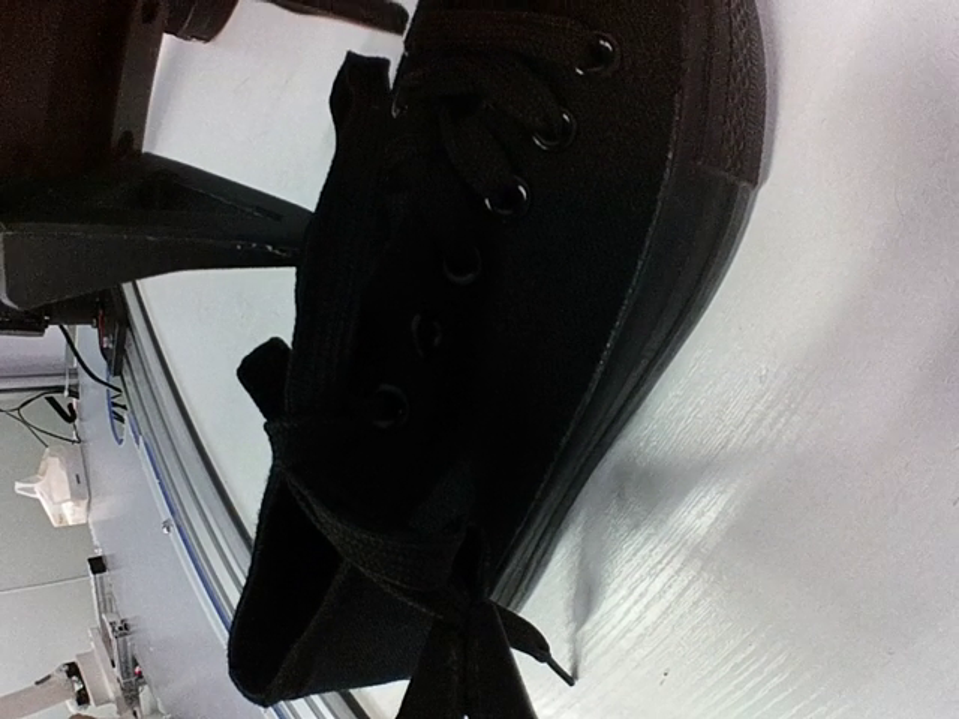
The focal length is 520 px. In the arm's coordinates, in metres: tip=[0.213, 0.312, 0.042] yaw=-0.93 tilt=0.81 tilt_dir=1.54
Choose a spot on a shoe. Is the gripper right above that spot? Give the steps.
Shoe: at (531, 213)
Spot straight below the gripper: (589, 549)
Error right in the image ≈ 0.007 m (as if seen from straight overhead; perspective puts the point's pixel left of the landing spot)
Error up in the image ≈ 0.078 m
Image right, in the arm's axes = (cos(yaw), sin(yaw)) = (cos(-0.93), sin(-0.93)) = (0.598, -0.802)
Image up, in the arm's axes = (-sin(yaw), cos(yaw)) = (0.802, 0.598)
Move = error right · image right + error up · image up = 0.007 · (0.598, -0.802) + 0.078 · (0.802, 0.598) = (0.067, 0.041) m
Target = tip + move = (0.213, 0.312) + (0.067, 0.041) = (0.280, 0.353) m
Length of the move = √(0.067² + 0.041²) = 0.079 m
Lined up (within 0.02 m)? 0.079 ≥ 0.02, so no
